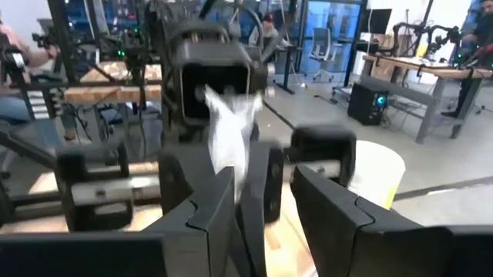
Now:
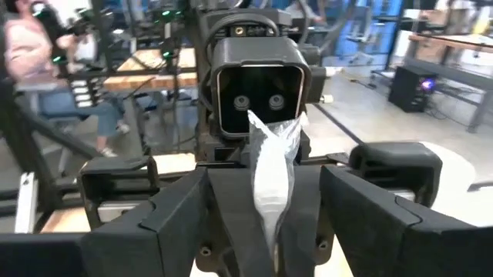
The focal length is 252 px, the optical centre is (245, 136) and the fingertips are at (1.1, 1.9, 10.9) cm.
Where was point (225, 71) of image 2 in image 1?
[185, 70]
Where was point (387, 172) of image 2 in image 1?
[319, 148]
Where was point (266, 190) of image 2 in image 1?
[226, 155]
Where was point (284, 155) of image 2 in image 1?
[240, 129]
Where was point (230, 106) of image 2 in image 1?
[191, 96]
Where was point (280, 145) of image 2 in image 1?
[234, 121]
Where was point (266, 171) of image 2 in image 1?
[223, 139]
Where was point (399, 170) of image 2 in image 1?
[328, 146]
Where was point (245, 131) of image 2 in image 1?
[205, 116]
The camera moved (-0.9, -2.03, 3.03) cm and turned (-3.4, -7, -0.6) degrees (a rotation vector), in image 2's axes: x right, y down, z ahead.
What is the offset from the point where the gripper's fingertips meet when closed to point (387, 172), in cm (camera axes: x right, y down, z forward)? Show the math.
Same point in image 1: (319, 148)
Lens distortion: small
Without the rotation = (319, 148) rotated by (3.4, 7, 0.6) degrees = (354, 134)
Disparity in y = 134 − 172 = -38 px
Pixels from centre = 134 − 136 = -2 px
Depth = (focal length × move down − pixels from centre × move ahead) ÷ disparity = (252 × (-2.03) − (-2) × 3.03) ÷ (-38) = (-511.56 − (-6.06)) ÷ (-38) = -505.5 ÷ (-38) = 13.3 cm
Right of the camera = (x − centre x) × depth ÷ focal length = (387 − 245) × 13.3 ÷ 252 = 7.5 cm
Down from the camera = (y − centre y) × depth ÷ focal length = (172 − 136) × 13.3 ÷ 252 = 1.9 cm
From the fingertips = (right, down, depth) − fingertips = (7.5, 1.9, 13.3) − (1.1, 1.9, 10.9) = (6.4, 0.0, 2.4) cm
Is that point where the fingertips would close? no
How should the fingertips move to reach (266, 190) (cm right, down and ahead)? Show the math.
Same point in image 1: (226, 155)
Lens distortion: small
Without the rotation = (226, 155) rotated by (3.4, 7, 0.6) degrees = (257, 140)
Disparity in y = 140 − 190 = -50 px
Pixels from centre = 140 − 136 = 4 px
Depth = (focal length × move down − pixels from centre × move ahead) ÷ disparity = (252 × (-2.03) − 4 × 3.03) ÷ (-50) = (-511.56 − 12.12) ÷ (-50) = -523.68 ÷ (-50) = 10.5 cm
Right of the camera = (x − centre x) × depth ÷ focal length = (266 − 245) × 10.5 ÷ 252 = 0.9 cm
Down from the camera = (y − centre y) × depth ÷ focal length = (190 − 136) × 10.5 ÷ 252 = 2.2 cm
From the fingertips = (right, down, depth) − fingertips = (0.9, 2.2, 10.5) − (1.1, 1.9, 10.9) = (-0.2, 0.3, -0.4) cm
Is that point where the fingertips would close? yes
